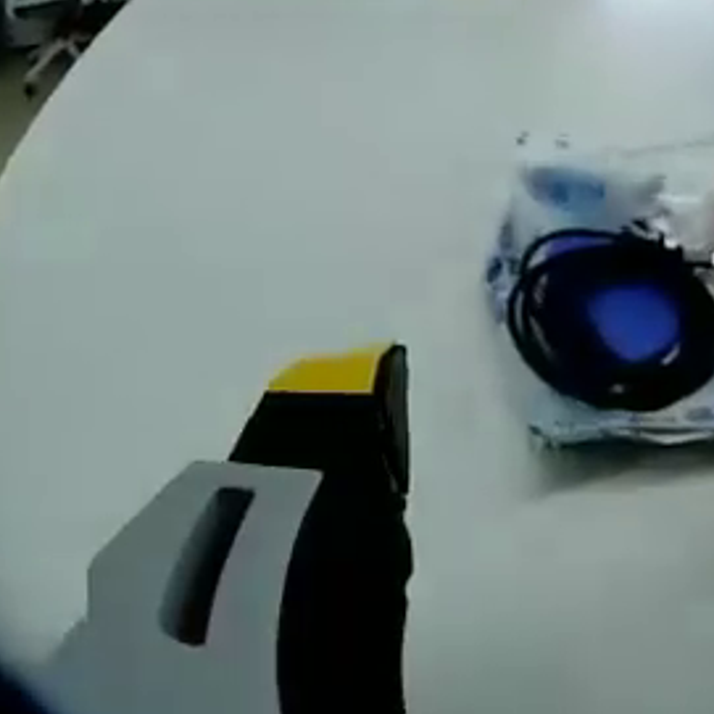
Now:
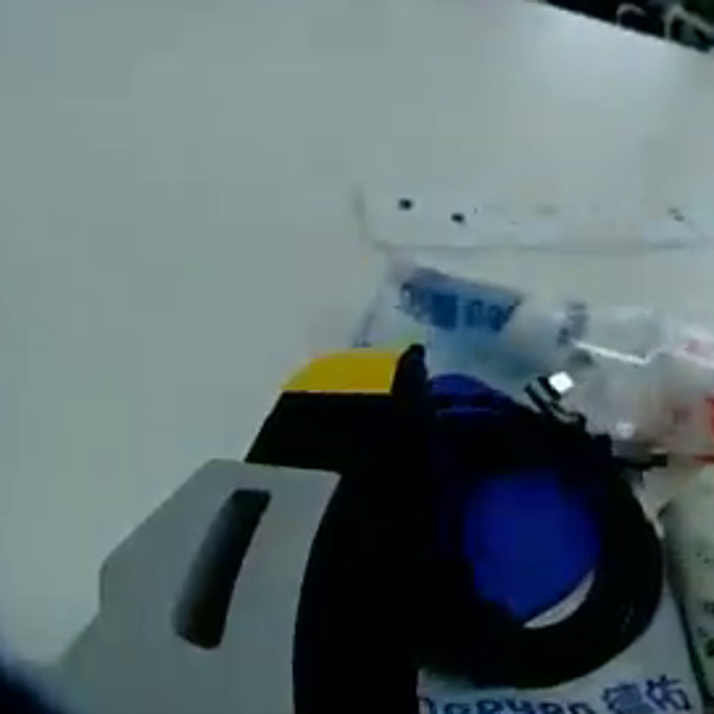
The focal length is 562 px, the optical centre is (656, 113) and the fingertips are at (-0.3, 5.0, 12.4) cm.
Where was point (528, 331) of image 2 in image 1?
[622, 195]
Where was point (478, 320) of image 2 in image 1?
[585, 195]
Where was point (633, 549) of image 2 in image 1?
[705, 323]
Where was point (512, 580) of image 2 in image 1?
[620, 347]
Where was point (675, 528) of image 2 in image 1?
out of view
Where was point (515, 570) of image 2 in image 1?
[621, 341]
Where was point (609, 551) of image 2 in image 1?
[688, 323]
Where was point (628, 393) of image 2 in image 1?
[694, 221]
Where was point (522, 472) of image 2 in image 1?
[623, 283]
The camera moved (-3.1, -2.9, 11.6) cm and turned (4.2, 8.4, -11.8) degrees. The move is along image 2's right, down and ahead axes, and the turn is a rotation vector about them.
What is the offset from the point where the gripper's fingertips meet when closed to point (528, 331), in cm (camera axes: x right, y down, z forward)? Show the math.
Match in image 1: (622, 195)
Lens distortion: too large to triangulate
Estimated depth ≈ 23.4 cm
Right of the camera ≈ -5.7 cm
Down from the camera ≈ 9.7 cm
Offset = (right, down, depth) - fingertips = (-5.7, 9.7, 23.4) - (-0.3, 5.0, 12.4) = (-5.4, 4.7, 11.0) cm
Between the fingers? no
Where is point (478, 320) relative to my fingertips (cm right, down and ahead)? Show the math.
Match in image 1: (585, 195)
Lens distortion: too large to triangulate
Estimated depth ≈ 23.5 cm
Right of the camera ≈ -8.1 cm
Down from the camera ≈ 9.4 cm
Offset = (right, down, depth) - fingertips = (-8.1, 9.4, 23.5) - (-0.3, 5.0, 12.4) = (-7.8, 4.4, 11.1) cm
Between the fingers? no
